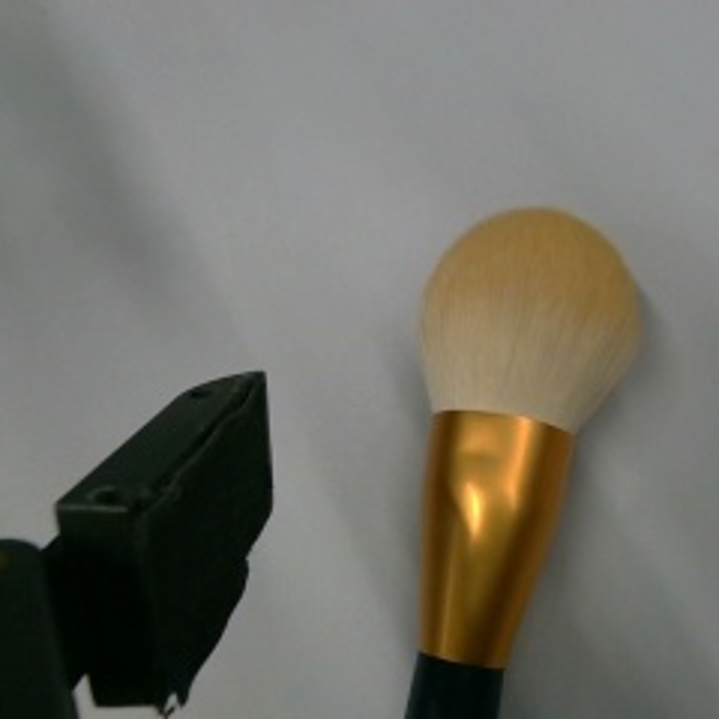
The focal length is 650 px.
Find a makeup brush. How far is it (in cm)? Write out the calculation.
Location: (528, 319)
Endpoints: (520, 622), (533, 211)
Size in pixels = sqrt((533 - 520)^2 + (622 - 211)^2) = 411 px
True size: about 8.4 cm
Distance = focal length * true size / size in pixels = 650 * 8.4 / 411 = 13.3 cm
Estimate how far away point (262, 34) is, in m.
0.204
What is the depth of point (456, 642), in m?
0.118
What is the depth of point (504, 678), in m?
0.132
